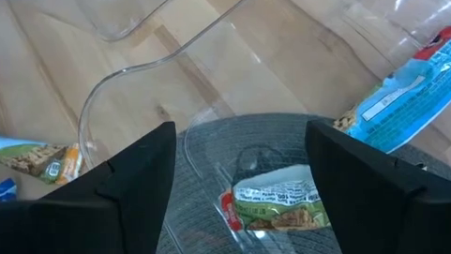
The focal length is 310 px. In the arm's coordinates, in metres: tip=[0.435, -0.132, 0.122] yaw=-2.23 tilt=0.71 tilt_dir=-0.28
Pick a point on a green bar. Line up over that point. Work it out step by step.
Green bar: at (281, 199)
Spot straight below the gripper: (285, 157)
Gap right in the image ~ -0.001 m
Gap up in the image ~ -0.028 m
Image right, in the arm's axes = (cos(yaw), sin(yaw)) = (cos(-2.23), sin(-2.23)) = (-0.612, -0.790)
Image up, in the arm's axes = (-sin(yaw), cos(yaw)) = (0.790, -0.612)
Move = gap right * image right + gap up * image up = -0.001 * (-0.612, -0.790) + (-0.028) * (0.790, -0.612) = (-0.022, 0.018) m
Target = tip + move = (0.435, -0.132) + (-0.022, 0.018) = (0.413, -0.114) m
Distance to move = sqrt((-0.022)**2 + 0.018**2) = 0.028 m
Lined up to begin with (within 0.02 m)? 0.028 >= 0.02, so no
